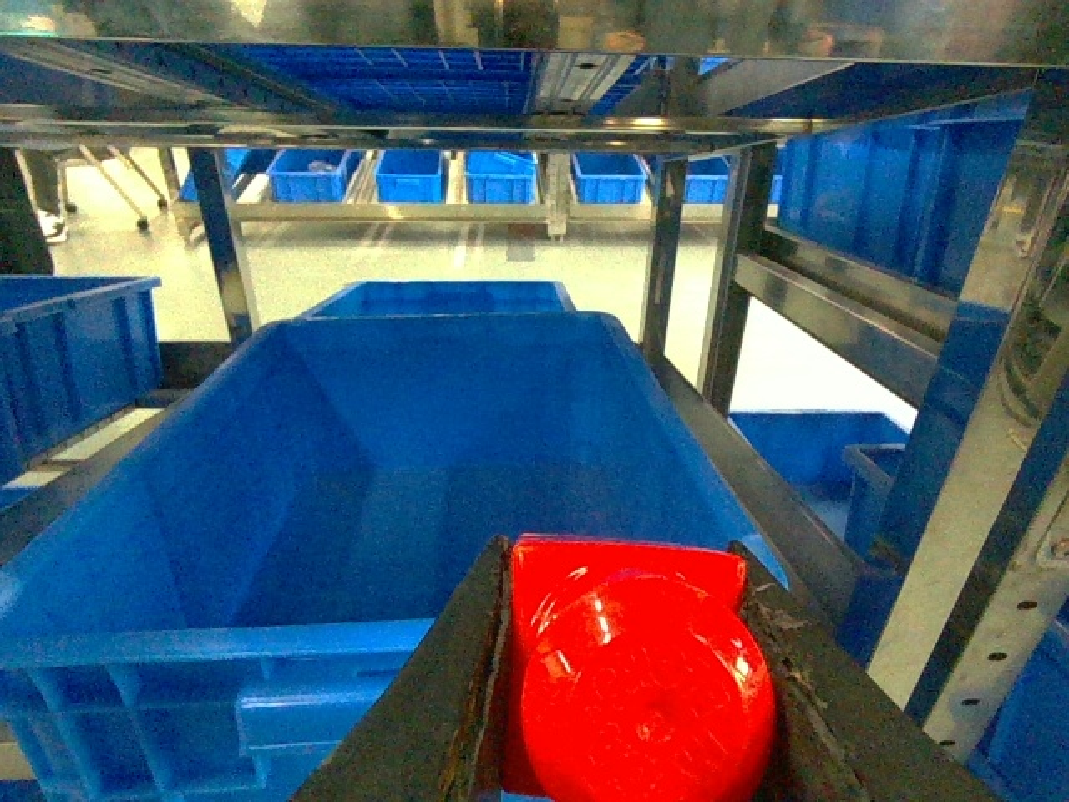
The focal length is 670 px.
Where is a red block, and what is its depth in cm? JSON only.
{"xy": [633, 670], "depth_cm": 6.8}
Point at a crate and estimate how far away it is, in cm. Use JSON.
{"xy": [420, 485], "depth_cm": 67.0}
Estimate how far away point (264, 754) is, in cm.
24.9
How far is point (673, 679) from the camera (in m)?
0.068
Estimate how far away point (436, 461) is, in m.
0.699
